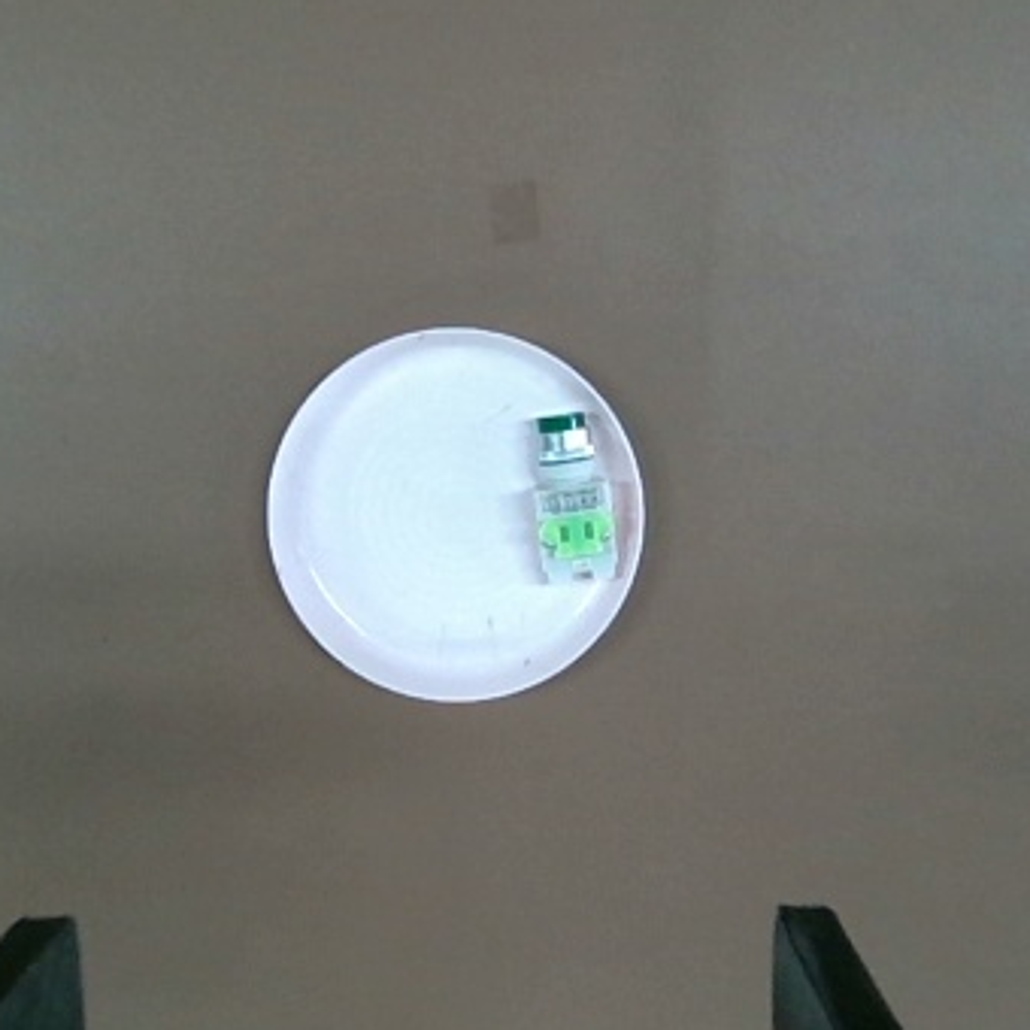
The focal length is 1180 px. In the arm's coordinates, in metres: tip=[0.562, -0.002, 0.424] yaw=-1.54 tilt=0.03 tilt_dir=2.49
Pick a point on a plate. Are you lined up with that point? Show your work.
Plate: at (410, 455)
Where the gripper would land: (507, 518)
Offset right in the image: about -0.048 m
Offset up in the image: about 0.032 m
Image right, in the arm's axes = (cos(yaw), sin(yaw)) = (cos(-1.54), sin(-1.54)) = (0.031, -1.000)
Image up, in the arm's axes = (-sin(yaw), cos(yaw)) = (1.000, 0.031)
Move = offset right * image right + offset up * image up = -0.048 * (0.031, -1.000) + 0.032 * (1.000, 0.031) = (0.031, 0.049) m
Target = tip + move = (0.562, -0.002) + (0.031, 0.049) = (0.593, 0.047) m
Distance to move = sqrt(0.031^2 + 0.049^2) = 0.058 m
Lined up (within 0.02 m)? 0.058 >= 0.02, so no
